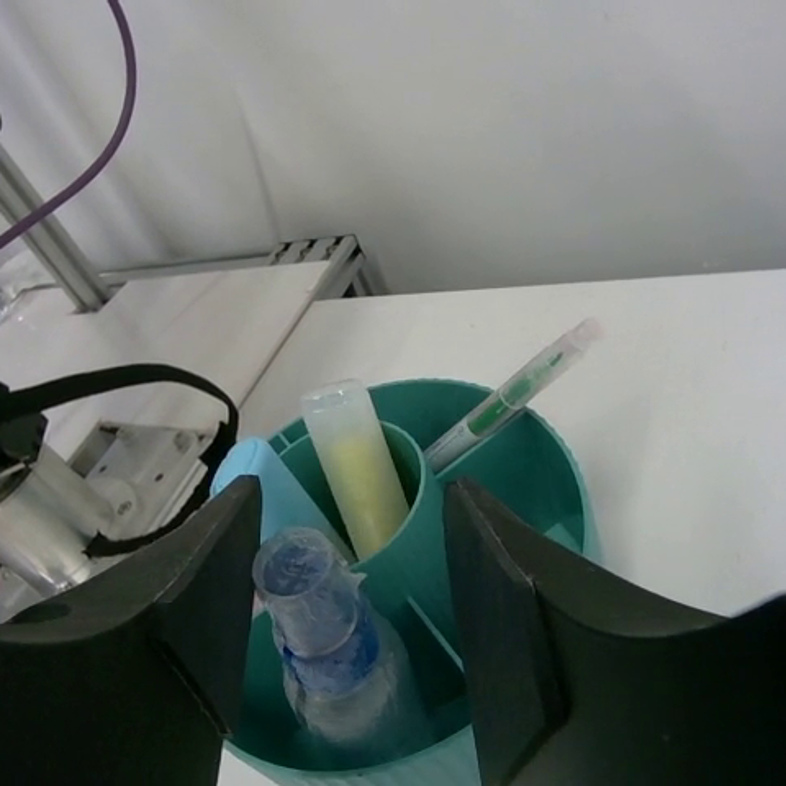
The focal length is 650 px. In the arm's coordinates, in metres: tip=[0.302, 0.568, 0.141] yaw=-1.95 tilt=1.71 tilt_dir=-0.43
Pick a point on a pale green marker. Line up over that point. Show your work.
Pale green marker: pixel (506, 402)
Where the gripper would land: (441, 646)
Error right in the picture ≈ 0.039 m
Error up in the picture ≈ 0.052 m
Picture right, in the arm's axes = (cos(yaw), sin(yaw)) = (cos(-1.95), sin(-1.95)) = (-0.370, -0.929)
Picture up, in the arm's axes = (-sin(yaw), cos(yaw)) = (0.929, -0.370)
Move = error right × picture right + error up × picture up = 0.039 × (-0.370, -0.929) + 0.052 × (0.929, -0.370) = (0.034, -0.055) m
New position = tip + move = (0.302, 0.568) + (0.034, -0.055) = (0.336, 0.513) m
Distance to move = √(0.034² + (-0.055)²) = 0.065 m
Already lined up (within 0.02 m)? 0.065 ≥ 0.02, so no
